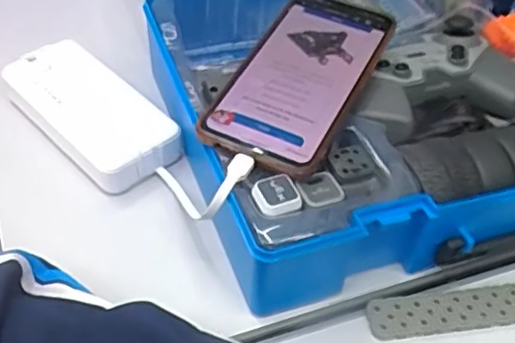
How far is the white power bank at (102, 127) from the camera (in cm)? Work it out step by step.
Edge pixels: (28, 52), (154, 173)
Actual size ≈ 12.9 cm
Size in the image = sqrt((154 - 28)^2 + (173 - 52)^2) = 175 px
Focal length ≈ 610 px
Distance = focal length * actual size / size in the image = 610 * 12.9 / 175 = 45.0 cm
